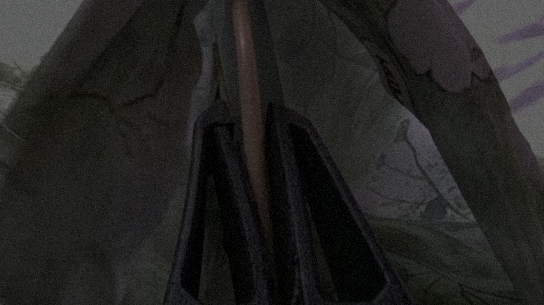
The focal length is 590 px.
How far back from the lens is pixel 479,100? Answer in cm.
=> 13.5 cm
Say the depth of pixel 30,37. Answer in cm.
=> 53.9 cm
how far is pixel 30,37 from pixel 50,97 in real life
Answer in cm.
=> 45.1 cm
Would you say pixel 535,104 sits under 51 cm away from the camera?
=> yes
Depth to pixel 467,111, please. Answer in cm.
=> 13.6 cm
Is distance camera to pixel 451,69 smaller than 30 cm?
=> yes
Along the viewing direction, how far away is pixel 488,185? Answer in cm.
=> 14.2 cm
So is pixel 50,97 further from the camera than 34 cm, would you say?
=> no
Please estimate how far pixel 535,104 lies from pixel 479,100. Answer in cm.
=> 26.0 cm
